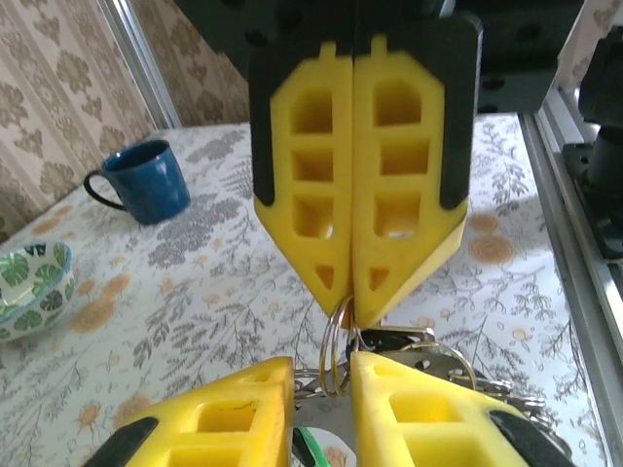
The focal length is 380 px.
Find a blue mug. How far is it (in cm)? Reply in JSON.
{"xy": [143, 172], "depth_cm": 45.7}
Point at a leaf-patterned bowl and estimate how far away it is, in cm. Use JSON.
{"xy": [35, 306], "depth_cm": 34.2}
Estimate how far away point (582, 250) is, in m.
0.33
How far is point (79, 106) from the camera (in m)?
0.67
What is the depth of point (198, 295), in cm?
38.2
